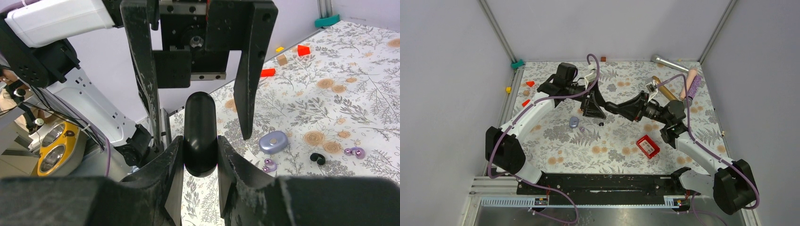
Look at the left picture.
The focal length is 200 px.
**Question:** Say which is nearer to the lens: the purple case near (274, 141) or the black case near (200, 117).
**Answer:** black case

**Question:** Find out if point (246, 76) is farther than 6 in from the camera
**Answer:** yes

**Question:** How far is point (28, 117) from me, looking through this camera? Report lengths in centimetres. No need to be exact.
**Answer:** 114

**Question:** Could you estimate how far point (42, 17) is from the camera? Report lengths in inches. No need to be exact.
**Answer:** 12

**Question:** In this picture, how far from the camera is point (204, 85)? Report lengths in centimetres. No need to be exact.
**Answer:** 84

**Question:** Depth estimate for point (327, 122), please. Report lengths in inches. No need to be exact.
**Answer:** 18

